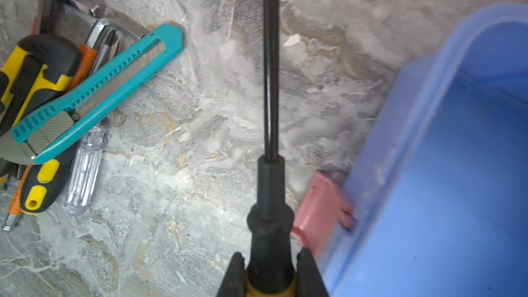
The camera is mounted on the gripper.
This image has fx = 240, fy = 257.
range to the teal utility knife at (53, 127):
18.1 cm
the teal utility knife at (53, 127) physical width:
2.9 cm
